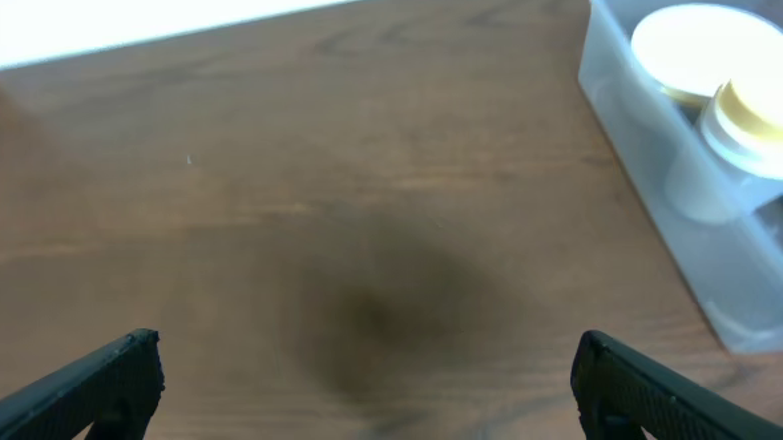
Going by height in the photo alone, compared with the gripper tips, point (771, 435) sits lower.
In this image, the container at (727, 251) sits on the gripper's right.
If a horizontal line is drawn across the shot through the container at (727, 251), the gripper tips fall below it.
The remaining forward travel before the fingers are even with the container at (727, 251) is 0.14 m.
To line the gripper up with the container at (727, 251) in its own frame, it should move 0.22 m right and 0.07 m down.
